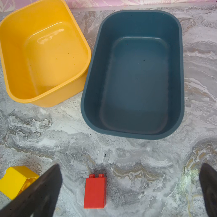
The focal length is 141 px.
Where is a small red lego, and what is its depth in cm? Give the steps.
Position in the image: (95, 191)
Opposite edges: (84, 191), (106, 191)
Size in pixels = 106 − 84 = 22 px
Real size ≈ 3.4 cm
Distance = focal length × real size ÷ size in pixels = 141 × 3.4 ÷ 22 = 21.8 cm
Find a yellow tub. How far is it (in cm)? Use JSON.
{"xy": [14, 67], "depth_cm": 29.7}
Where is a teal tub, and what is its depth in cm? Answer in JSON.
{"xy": [181, 67], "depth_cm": 23.5}
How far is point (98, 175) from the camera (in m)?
0.244
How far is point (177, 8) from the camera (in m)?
0.382
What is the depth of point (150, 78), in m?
0.303
